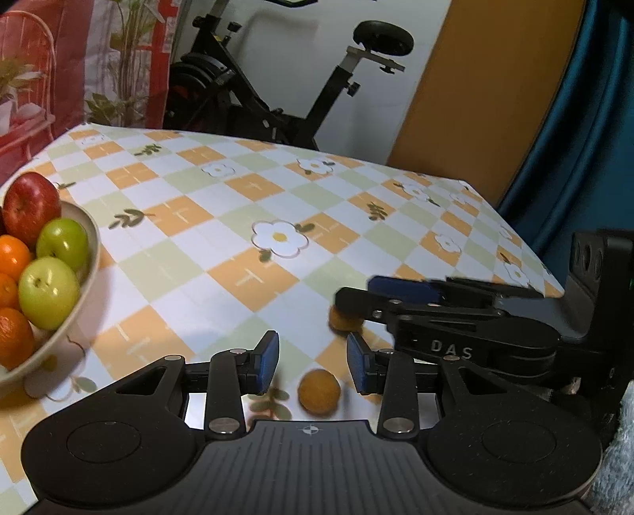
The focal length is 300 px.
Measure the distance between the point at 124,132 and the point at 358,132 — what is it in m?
1.014

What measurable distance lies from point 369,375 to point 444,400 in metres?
0.033

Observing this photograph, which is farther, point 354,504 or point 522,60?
point 522,60

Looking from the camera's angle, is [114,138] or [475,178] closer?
[114,138]

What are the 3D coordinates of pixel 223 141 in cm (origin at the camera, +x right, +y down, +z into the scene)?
(-13.9, -19.9, 42.2)

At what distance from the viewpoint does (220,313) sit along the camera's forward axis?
199 mm

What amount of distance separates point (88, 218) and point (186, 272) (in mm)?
99

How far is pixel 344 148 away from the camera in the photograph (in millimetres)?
1241

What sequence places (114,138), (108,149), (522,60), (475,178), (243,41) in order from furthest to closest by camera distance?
(243,41) > (475,178) > (522,60) > (114,138) > (108,149)

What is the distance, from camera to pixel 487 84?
473mm

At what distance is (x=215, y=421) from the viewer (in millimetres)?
62

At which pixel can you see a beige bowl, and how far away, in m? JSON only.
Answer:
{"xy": [92, 246], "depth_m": 0.178}

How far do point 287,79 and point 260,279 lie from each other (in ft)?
3.947

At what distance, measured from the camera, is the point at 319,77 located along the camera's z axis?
3.492 feet

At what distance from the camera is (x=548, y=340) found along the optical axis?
3.92 inches

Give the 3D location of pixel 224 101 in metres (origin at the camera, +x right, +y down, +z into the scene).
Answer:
(-0.333, -0.632, 0.963)

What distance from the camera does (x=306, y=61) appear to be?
1.033 m

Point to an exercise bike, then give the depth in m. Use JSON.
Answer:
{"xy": [291, 125], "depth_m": 0.994}

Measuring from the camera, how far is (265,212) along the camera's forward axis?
30.5 centimetres
